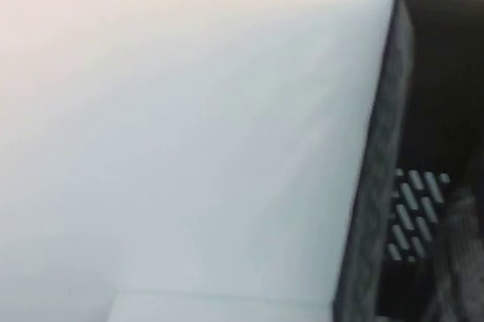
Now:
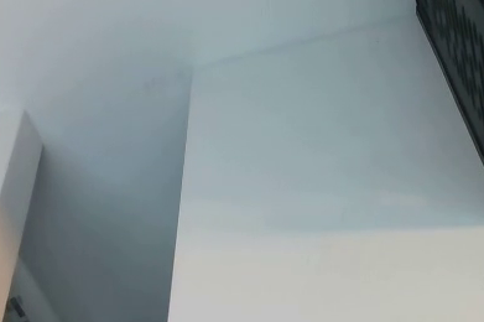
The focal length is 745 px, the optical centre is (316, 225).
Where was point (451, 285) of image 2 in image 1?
out of view
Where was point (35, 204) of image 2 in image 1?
out of view
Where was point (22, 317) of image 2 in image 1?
out of view
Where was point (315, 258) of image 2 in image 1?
out of view
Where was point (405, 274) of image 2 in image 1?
out of view
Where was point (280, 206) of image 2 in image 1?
out of view
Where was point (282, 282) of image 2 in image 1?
out of view
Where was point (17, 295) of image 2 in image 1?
out of view
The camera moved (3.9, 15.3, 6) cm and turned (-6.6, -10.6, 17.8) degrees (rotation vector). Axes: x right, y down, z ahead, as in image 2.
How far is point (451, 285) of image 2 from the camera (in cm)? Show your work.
Match in image 1: out of view, so can't triangulate
Depth ≈ 33.6 cm
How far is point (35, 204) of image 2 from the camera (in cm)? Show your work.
Match in image 1: out of view, so can't triangulate
Depth ≈ 62.7 cm
